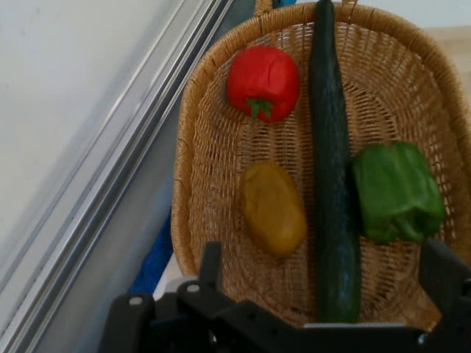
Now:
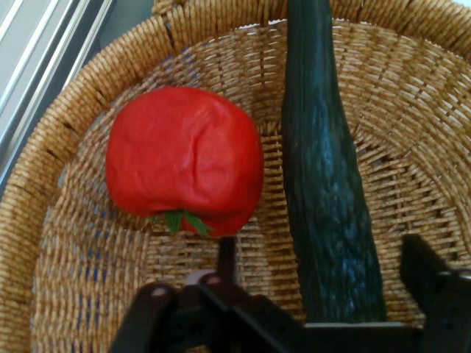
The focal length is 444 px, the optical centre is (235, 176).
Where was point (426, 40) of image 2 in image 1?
[381, 32]
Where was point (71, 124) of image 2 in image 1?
[214, 61]
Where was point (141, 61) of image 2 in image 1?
[246, 37]
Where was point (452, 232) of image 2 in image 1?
[393, 126]
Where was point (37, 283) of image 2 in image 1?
[195, 124]
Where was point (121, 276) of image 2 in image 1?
[226, 140]
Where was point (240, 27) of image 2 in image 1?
[293, 25]
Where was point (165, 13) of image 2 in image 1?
[259, 15]
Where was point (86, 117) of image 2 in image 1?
[220, 59]
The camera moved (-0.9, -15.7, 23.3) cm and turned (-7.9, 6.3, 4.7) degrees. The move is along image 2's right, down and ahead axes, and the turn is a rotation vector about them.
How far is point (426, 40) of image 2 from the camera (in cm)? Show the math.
Match in image 1: (381, 32)
Lens distortion: small
With the camera's turn undone = (381, 32) rotated by (7.9, -6.3, -4.7) degrees = (320, -44)
Shift in x = 320 − 426 = -106 px
Pixels from centre = 320 − 235 = 85 px
Depth = (focal length × move right − pixels from centre × move ahead) ÷ shift = (444 × (-0.9) − 85 × 23.3) ÷ (-106) = (-399.6 − 1980.5) ÷ (-106) = -2380.1 ÷ (-106) = 22.5 cm
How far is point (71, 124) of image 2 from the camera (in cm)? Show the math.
Match in image 1: (214, 61)
Lens distortion: small
With the camera's turn undone = (214, 61) rotated by (7.9, -6.3, -4.7) degrees = (150, -5)
Shift in y = -5 − 124 = -129 px
Pixels from centre = -5 − 176 = -181 px
Depth = (focal length × move down − pixels from centre × move ahead) ÷ shift = (444 × (-15.7) − (-181) × 23.3) ÷ (-129) = (-6970.8 − (-4217.3)) ÷ (-129) = -2753.5 ÷ (-129) = 21.3 cm
